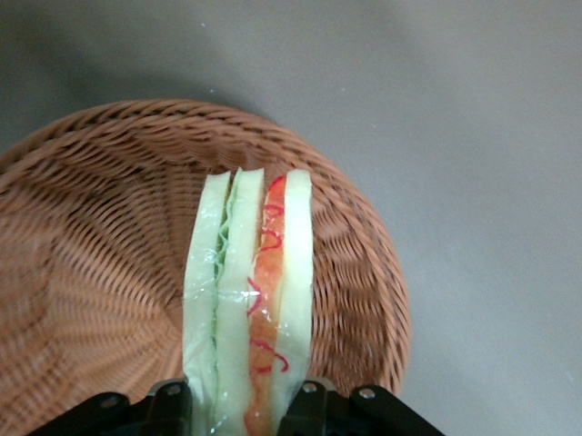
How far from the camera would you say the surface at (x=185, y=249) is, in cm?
I'd estimate 25.1 centimeters.

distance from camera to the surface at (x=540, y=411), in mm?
The camera is 302 millimeters from the surface at (x=540, y=411).

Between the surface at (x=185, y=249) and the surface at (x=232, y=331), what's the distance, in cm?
My estimate is 14.6 centimeters.

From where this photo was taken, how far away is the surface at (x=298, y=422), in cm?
About 9.1 centimeters from the camera.

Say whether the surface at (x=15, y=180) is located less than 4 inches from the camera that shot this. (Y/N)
N

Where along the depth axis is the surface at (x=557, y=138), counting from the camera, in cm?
Maybe 25.9 centimeters.

